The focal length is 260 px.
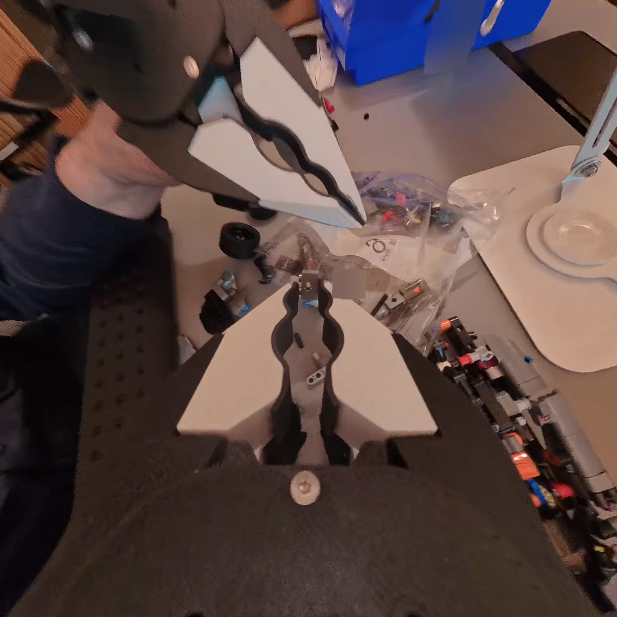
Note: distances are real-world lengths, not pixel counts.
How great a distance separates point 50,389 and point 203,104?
37.0cm

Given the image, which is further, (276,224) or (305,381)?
(276,224)

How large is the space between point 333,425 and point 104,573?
0.054 m

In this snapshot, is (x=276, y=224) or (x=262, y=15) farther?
(x=276, y=224)

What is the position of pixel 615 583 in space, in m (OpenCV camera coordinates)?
(0.164, 0.147, 0.138)

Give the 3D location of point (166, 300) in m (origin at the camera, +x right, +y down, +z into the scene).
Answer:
(-0.156, -0.008, 0.283)

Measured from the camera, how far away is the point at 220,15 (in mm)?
115

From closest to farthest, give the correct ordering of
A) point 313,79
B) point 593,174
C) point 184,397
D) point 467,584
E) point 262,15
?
1. point 467,584
2. point 184,397
3. point 262,15
4. point 593,174
5. point 313,79

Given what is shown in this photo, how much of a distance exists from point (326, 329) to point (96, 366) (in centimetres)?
27.7

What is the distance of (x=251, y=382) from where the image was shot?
0.075 m

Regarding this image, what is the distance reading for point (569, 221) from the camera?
25.0 cm

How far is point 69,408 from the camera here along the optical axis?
0.314 m

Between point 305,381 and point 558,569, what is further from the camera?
point 305,381

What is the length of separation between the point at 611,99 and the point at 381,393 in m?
0.309

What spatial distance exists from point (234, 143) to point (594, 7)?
0.619m

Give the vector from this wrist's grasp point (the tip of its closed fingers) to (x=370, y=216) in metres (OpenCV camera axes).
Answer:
(0.069, -0.090, 0.141)

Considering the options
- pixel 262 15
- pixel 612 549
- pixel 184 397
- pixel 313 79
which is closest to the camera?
pixel 184 397

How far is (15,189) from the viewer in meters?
0.250

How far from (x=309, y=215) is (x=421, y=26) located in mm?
394

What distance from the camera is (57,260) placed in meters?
0.263

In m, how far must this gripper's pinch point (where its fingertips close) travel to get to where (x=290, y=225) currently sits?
0.188

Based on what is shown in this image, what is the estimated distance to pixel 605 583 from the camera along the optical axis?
140mm

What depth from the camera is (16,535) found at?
0.787 ft

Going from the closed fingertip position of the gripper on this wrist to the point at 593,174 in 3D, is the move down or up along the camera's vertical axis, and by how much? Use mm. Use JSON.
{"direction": "up", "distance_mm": 116}

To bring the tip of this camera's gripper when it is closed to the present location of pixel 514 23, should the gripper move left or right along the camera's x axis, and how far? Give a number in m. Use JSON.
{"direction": "right", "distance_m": 0.284}

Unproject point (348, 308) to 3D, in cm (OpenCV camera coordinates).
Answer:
(1.7, 0.0, 10.8)

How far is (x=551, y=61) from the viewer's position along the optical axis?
0.347m
